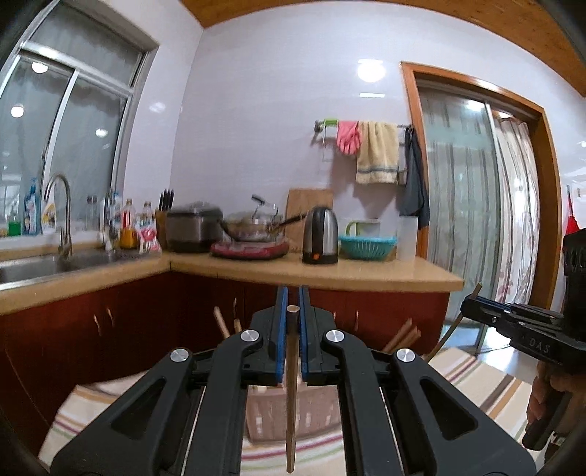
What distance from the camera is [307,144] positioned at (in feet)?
4.16

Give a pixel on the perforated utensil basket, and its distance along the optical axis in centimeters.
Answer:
[315,410], 26.4 centimeters

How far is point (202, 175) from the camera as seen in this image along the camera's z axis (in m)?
1.44

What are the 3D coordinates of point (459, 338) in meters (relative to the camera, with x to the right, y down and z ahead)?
(1.179, 0.728, 1.166)

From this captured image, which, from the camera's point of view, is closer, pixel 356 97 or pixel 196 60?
pixel 356 97

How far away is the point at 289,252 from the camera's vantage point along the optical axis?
1.17 metres

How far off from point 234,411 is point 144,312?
35.08 inches

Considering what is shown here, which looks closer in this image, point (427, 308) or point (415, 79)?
point (427, 308)

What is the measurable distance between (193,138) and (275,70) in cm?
77.6

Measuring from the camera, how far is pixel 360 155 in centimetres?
112.4

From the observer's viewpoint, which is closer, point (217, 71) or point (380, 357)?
point (380, 357)

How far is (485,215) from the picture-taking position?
1182mm

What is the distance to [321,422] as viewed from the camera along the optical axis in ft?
0.90

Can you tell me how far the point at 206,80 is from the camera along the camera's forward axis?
1.42 m

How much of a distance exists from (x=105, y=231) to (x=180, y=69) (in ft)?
4.78

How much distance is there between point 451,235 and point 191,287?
156.5cm

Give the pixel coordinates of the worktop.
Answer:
(487, 388)

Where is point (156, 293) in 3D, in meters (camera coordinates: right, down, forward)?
(-0.553, 0.231, 0.771)

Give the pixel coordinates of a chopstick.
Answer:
(291, 385)

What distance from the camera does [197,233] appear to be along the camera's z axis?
999 mm
